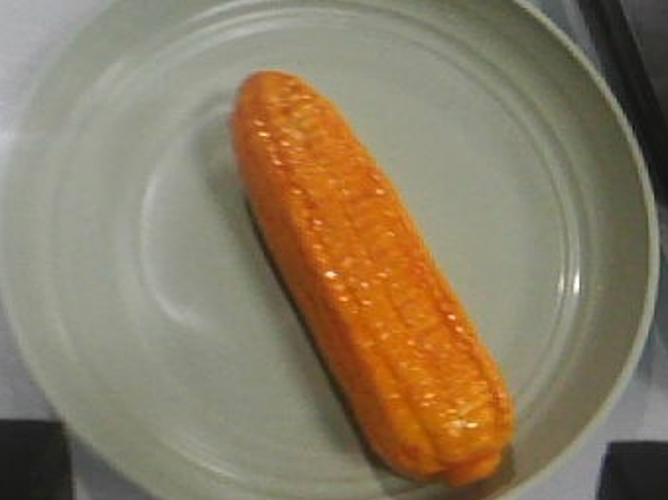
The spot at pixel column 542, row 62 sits 32.3cm from the camera.
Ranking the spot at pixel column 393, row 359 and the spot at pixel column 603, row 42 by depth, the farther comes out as the spot at pixel column 603, row 42.
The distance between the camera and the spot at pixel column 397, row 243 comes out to 26.9cm.
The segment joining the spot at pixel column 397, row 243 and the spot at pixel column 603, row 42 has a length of 11.4cm.
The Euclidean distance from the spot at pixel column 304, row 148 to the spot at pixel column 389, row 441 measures 8.6cm.
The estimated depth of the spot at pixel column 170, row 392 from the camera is 27.7cm.
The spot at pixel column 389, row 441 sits 25.6cm from the camera.
